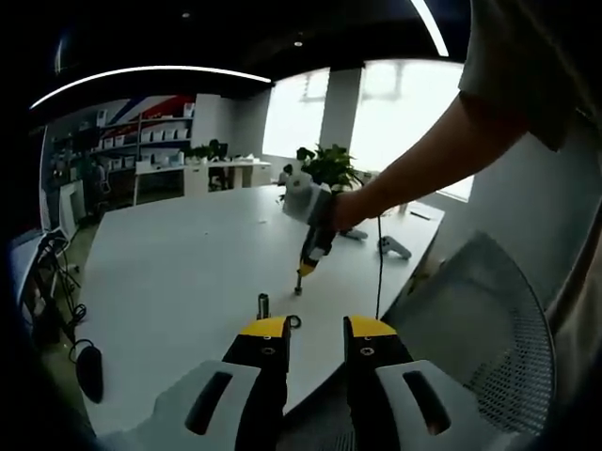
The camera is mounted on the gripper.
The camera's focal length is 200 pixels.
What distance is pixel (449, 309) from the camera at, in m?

Approximately 0.274 meters.

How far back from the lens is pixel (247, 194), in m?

The camera is 1.192 meters from pixel (247, 194).

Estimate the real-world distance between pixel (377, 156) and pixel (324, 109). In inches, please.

approx 48.6 inches

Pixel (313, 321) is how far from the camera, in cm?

Depth: 36.2 centimeters.

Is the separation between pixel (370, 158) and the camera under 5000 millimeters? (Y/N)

Y

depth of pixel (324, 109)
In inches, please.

Estimated at 113.6 inches.

